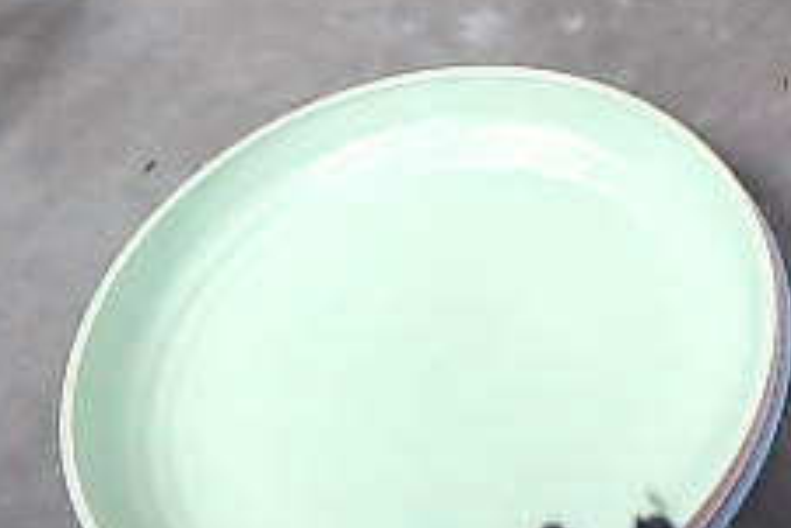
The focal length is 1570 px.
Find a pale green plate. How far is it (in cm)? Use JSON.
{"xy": [467, 309], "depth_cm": 47.6}
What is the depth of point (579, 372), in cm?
45.2
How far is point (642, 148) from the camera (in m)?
0.47
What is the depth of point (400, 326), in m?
0.48
